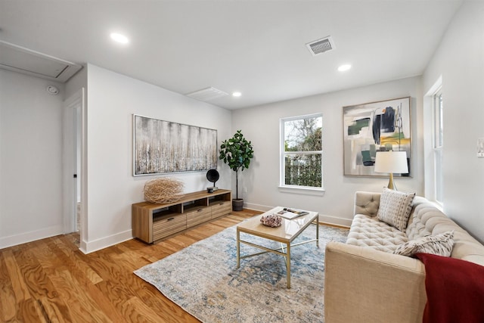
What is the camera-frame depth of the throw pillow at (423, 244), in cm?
108.4
